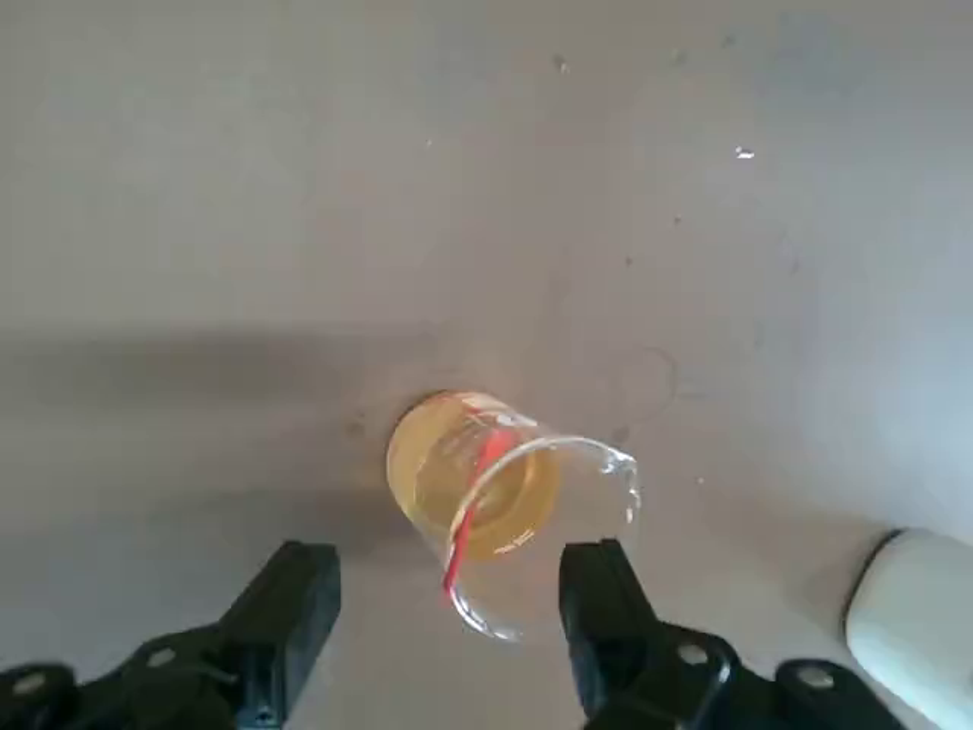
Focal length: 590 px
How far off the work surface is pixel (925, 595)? Roughly 4.3 cm
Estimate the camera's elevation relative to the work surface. Roughly 26.0 cm
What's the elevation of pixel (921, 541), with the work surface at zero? Roughly 1.7 cm
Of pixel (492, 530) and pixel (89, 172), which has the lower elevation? Pixel (89, 172)
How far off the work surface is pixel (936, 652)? Roughly 6.4 cm
